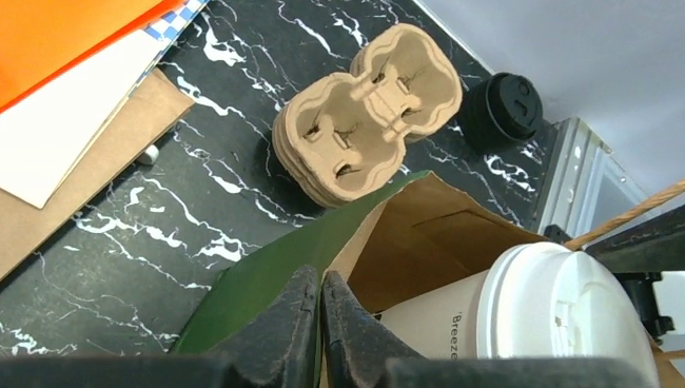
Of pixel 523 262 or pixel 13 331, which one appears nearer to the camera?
pixel 523 262

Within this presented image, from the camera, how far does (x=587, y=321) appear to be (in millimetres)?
159

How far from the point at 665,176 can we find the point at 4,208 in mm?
841

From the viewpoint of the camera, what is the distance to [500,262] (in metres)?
0.162

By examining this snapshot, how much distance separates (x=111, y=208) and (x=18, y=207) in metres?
0.069

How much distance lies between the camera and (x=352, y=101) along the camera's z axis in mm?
425

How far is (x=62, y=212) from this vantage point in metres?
0.298

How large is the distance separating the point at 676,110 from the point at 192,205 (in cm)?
63.4

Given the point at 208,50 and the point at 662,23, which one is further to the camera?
the point at 662,23

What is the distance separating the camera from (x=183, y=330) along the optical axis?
0.351 meters

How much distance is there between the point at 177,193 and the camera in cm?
37.9

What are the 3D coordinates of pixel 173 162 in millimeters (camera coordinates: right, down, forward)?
(-144, -26, 384)

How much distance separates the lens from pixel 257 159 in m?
0.424

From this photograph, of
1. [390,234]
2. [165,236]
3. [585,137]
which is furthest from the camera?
[585,137]

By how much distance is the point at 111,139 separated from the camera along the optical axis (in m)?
0.324

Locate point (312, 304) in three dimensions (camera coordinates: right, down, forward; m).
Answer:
(-0.007, 0.026, 0.108)

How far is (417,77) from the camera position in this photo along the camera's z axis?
0.495 metres

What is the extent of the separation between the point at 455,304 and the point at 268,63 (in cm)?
35.3

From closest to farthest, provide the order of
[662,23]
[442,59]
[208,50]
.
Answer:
[208,50] → [442,59] → [662,23]

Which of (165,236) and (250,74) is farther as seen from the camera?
(250,74)

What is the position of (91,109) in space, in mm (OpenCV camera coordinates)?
(-175, -59, 313)

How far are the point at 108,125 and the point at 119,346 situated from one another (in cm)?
16.3

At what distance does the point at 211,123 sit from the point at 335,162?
119 millimetres
